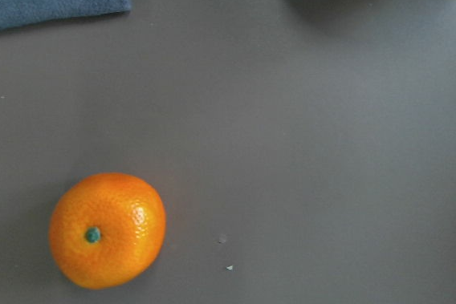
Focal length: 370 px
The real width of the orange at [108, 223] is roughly 7 cm.
